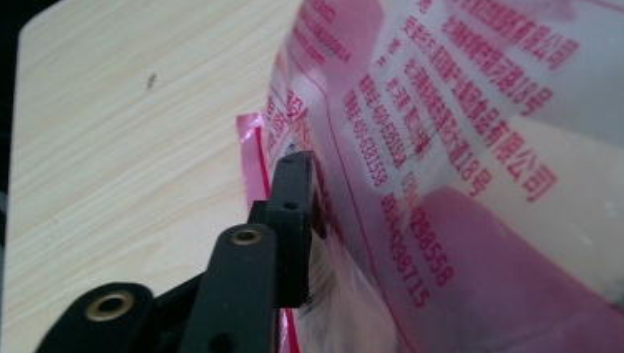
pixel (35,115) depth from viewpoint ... 27.1 cm
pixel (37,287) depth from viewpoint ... 18.3 cm
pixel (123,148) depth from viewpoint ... 21.8 cm
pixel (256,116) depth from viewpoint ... 19.1 cm
